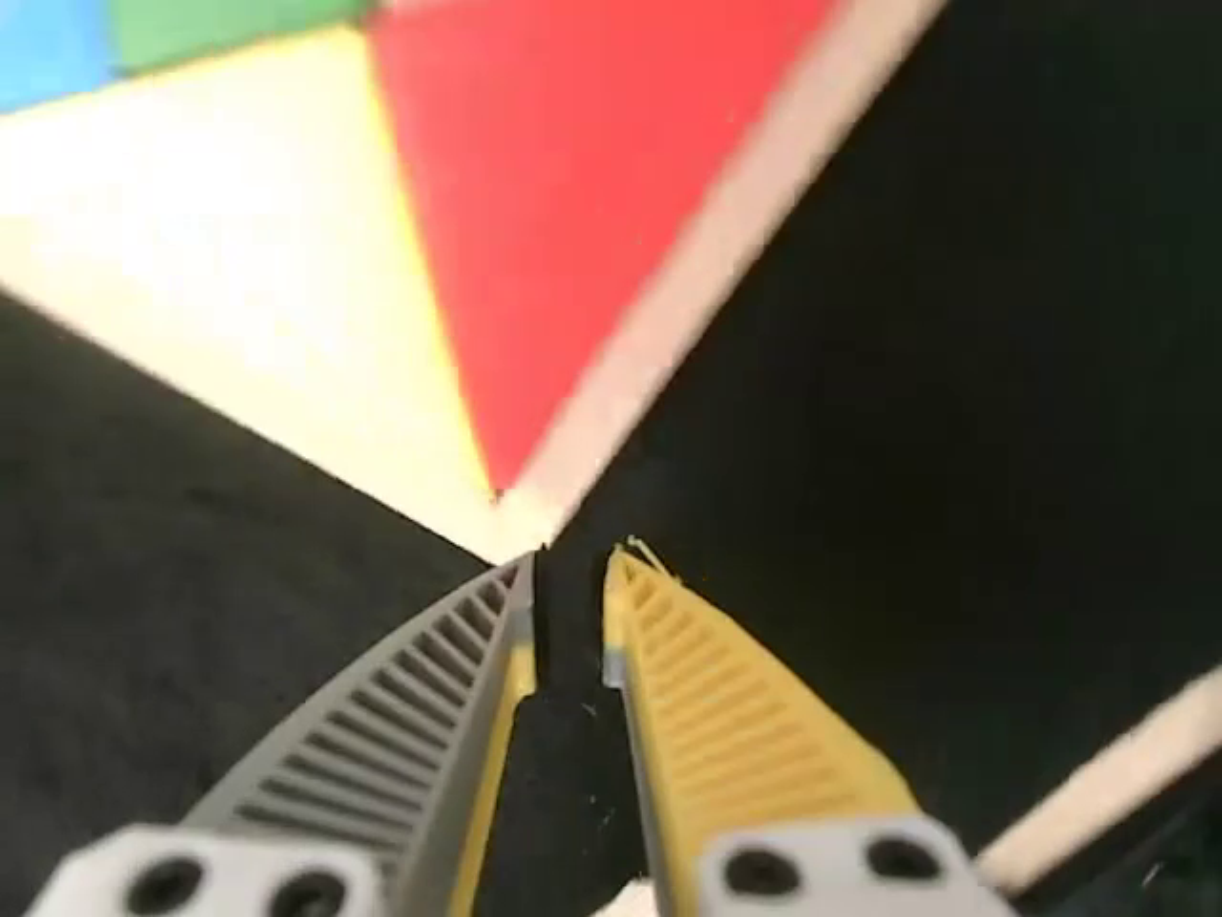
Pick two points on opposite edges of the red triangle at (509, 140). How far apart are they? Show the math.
True size ≈ 4.9 cm
Opposite edges: (372, 47), (668, 247)
Size in pixels = sqrt((668 - 372)^2 + (247 - 47)^2) = 357 px
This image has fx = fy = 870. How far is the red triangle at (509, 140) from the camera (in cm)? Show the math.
Distance = focal length * true size / size in pixels = 870 * 4.9 / 357 = 11.9 cm
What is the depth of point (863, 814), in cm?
7.8
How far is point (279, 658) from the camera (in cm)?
15.3
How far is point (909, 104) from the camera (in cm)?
12.0
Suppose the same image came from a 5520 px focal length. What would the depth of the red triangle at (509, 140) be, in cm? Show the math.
Distance = focal length * true size / size in pixels = 5520 * 4.9 / 357 = 75.8 cm
